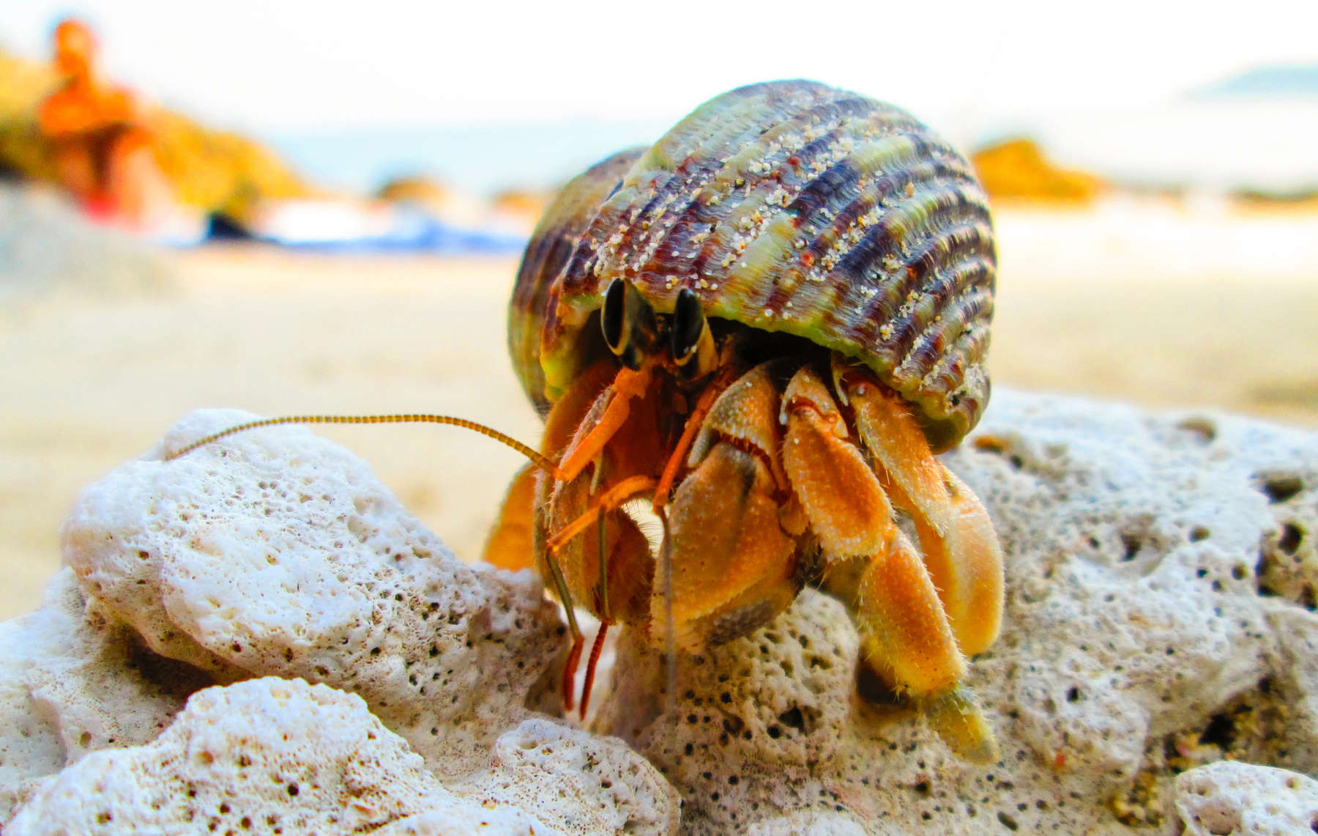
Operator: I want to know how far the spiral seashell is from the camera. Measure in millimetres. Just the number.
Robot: 72
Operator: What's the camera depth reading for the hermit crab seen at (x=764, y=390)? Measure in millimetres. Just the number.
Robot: 75
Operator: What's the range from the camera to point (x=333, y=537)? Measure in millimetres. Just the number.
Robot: 75
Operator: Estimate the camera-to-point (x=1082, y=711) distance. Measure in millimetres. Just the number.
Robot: 80
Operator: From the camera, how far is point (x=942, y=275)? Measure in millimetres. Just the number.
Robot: 78
